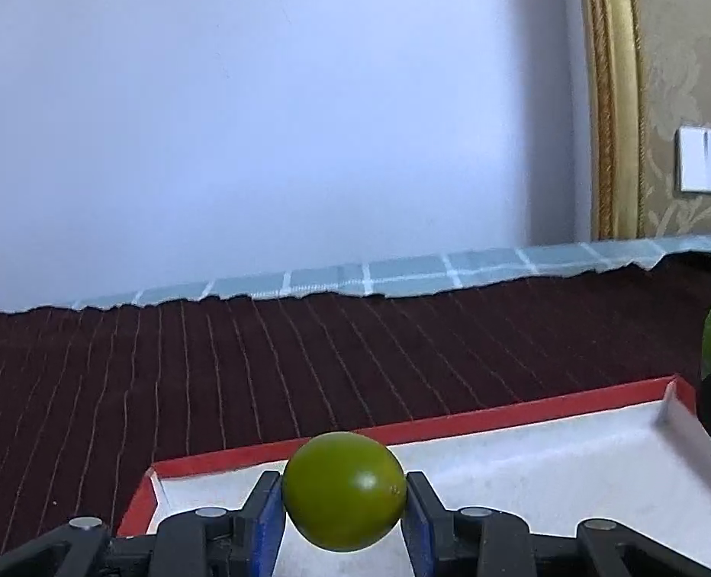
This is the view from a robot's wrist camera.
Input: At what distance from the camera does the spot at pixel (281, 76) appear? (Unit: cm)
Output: 82.2 centimeters
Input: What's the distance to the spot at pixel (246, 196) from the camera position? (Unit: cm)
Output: 89.4 centimeters
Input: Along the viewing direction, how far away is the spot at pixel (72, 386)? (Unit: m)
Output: 0.446 meters
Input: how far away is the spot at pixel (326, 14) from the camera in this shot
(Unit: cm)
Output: 78.1 centimeters
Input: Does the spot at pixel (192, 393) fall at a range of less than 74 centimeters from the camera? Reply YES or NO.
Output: YES
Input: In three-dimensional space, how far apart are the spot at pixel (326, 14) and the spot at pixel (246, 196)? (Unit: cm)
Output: 31.5 centimeters
